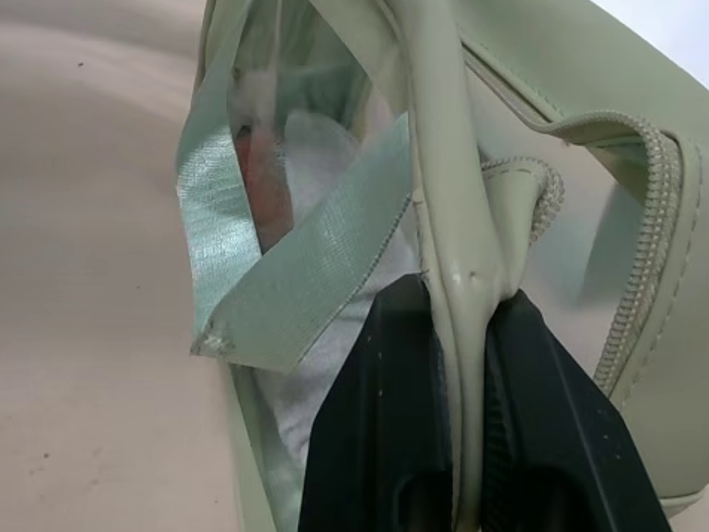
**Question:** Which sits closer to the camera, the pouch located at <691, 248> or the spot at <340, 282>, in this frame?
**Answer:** The pouch located at <691, 248>.

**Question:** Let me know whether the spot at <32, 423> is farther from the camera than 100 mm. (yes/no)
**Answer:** Yes.

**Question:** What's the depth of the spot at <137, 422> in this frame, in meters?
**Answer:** 0.191 m.

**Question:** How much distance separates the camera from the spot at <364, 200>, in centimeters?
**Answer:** 10.3 cm.

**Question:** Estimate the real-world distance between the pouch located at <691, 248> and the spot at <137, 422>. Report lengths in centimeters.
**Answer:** 16.7 cm.

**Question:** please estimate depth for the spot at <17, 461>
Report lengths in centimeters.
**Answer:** 17.4 cm.

